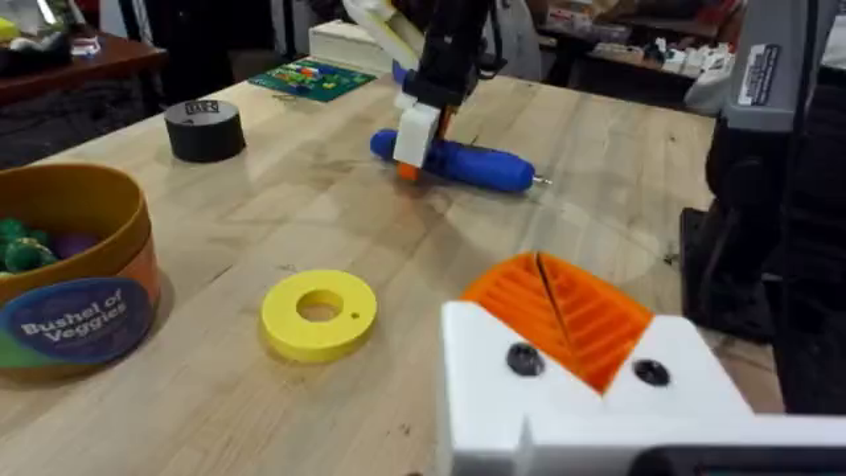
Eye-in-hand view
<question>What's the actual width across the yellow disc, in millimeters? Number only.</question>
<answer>84</answer>
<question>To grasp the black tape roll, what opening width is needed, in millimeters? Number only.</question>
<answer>82</answer>
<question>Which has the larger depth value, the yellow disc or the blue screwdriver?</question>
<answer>blue screwdriver</answer>
